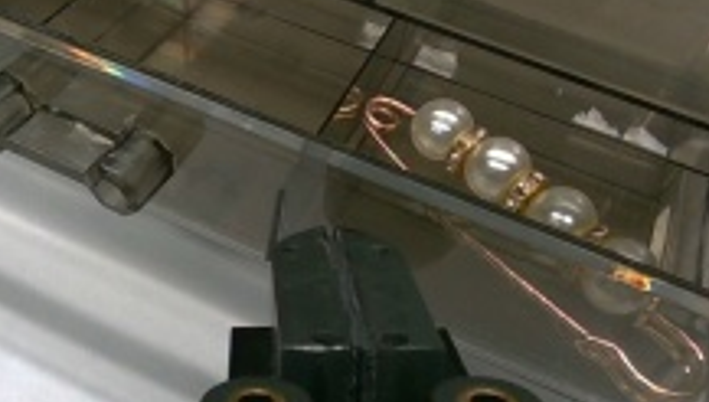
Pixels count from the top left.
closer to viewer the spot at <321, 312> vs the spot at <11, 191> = the spot at <321, 312>
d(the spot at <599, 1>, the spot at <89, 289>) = 11.4 cm
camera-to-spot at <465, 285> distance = 9.4 cm
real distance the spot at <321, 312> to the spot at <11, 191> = 11.8 cm
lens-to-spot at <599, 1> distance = 10.3 cm
